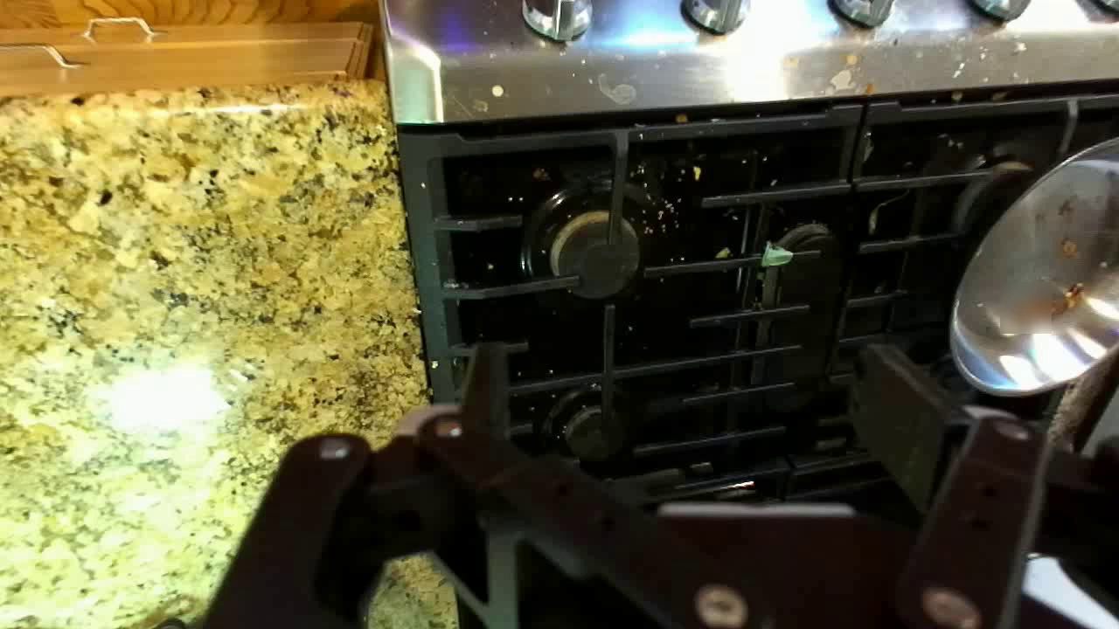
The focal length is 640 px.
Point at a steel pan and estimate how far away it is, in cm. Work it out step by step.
Position in the image: (1039, 287)
Edge pixels: (1034, 184), (1034, 394)
Size in the image = 394 − 184 = 210 px
Actual size ≈ 21.8 cm
Depth = focal length × actual size ÷ size in the image = 640 × 21.8 ÷ 210 = 66.4 cm
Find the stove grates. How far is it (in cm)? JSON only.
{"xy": [620, 376], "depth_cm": 62.7}
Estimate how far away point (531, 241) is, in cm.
55.1
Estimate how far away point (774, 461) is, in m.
0.735
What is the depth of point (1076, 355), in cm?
67.7
